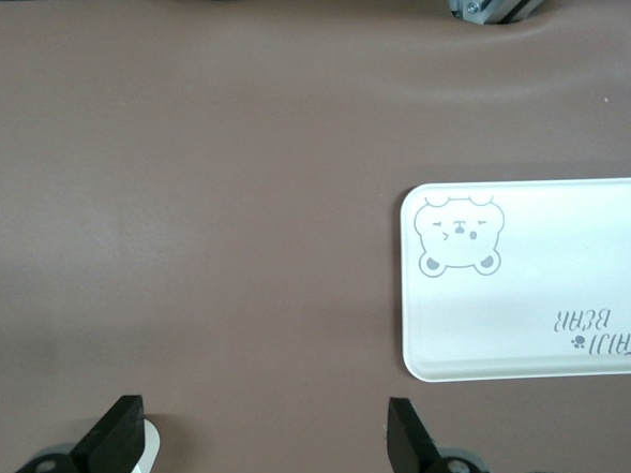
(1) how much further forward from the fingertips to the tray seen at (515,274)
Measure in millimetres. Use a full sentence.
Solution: Along where the gripper points, the separation between its tips and the tray seen at (515,274) is 311 mm.
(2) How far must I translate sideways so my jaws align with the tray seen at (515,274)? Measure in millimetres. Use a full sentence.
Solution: I need to move sideways to line up with the tray seen at (515,274), and the move is 266 mm right.
